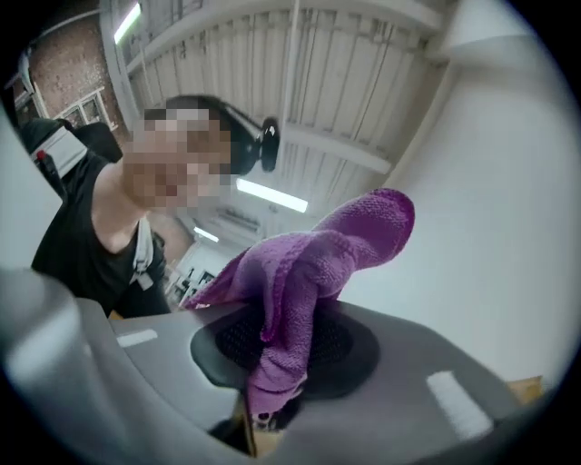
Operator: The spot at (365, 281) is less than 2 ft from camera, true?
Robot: Nope
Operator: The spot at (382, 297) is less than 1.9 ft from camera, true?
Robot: Nope
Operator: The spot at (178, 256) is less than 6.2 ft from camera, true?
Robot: Nope
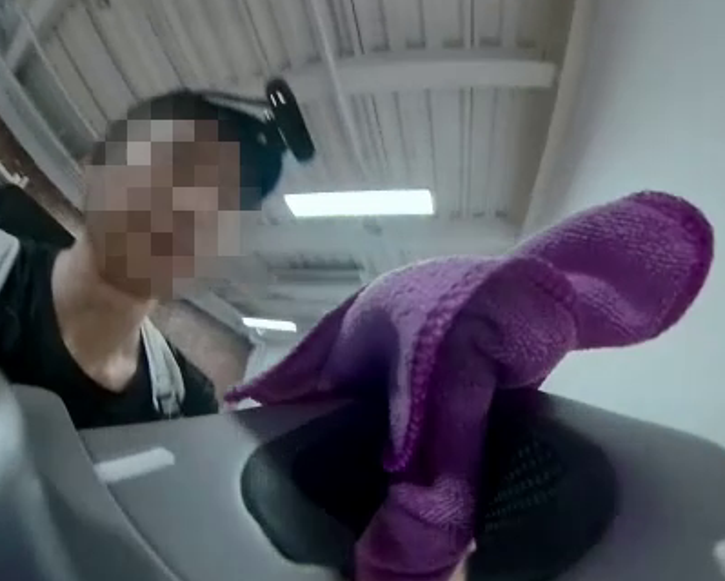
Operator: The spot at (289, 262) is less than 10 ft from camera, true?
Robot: Nope
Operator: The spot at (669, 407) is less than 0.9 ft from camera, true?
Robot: Nope
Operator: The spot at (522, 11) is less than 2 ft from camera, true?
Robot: Nope
